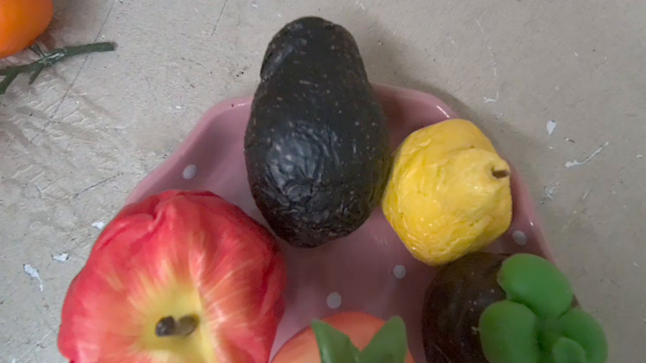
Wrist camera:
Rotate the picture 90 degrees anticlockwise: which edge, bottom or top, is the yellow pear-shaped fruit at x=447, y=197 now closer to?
top
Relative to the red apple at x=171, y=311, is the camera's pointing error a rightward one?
yes
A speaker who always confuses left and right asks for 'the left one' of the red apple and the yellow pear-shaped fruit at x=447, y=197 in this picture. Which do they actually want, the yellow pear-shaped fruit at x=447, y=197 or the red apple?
the yellow pear-shaped fruit
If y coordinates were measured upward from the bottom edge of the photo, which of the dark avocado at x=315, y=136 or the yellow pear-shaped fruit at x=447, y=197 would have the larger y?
the dark avocado
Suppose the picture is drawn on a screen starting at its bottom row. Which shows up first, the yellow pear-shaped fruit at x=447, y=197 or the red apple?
the red apple
